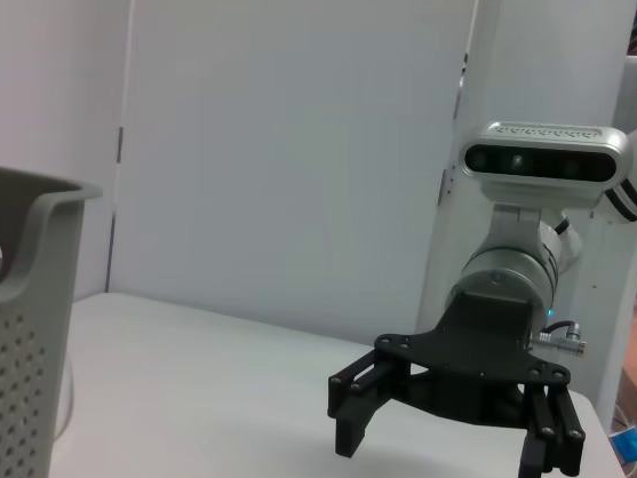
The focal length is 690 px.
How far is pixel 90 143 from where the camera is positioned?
0.802m

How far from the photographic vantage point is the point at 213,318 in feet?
2.739

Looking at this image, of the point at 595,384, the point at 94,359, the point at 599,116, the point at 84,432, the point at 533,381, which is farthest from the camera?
the point at 595,384

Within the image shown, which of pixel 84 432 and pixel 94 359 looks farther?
pixel 94 359

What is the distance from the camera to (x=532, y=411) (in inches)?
14.13

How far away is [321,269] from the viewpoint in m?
0.851

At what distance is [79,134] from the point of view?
30.54 inches

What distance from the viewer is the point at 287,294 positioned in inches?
33.87

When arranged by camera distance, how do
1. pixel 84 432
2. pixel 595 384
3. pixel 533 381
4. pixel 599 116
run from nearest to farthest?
1. pixel 533 381
2. pixel 84 432
3. pixel 599 116
4. pixel 595 384

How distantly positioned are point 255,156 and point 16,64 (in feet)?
0.934

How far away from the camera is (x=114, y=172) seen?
2.829 feet

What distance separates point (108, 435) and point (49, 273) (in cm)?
23.8

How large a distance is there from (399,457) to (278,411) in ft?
0.372

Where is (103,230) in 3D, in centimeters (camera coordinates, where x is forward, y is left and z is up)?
(85.9, 26.4, 1.0)

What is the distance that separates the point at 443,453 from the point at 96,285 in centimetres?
49.9

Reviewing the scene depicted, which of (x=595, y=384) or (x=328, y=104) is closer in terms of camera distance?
(x=328, y=104)

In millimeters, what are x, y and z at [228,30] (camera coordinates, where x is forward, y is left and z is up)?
(831, 106, 246)

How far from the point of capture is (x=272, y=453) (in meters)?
0.513

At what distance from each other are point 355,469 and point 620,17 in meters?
0.580

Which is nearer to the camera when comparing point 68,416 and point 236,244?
point 68,416

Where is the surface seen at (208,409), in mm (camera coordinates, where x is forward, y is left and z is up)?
(573, 91, -142)

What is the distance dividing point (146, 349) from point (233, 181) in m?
0.248

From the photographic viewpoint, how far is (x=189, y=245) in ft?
2.849
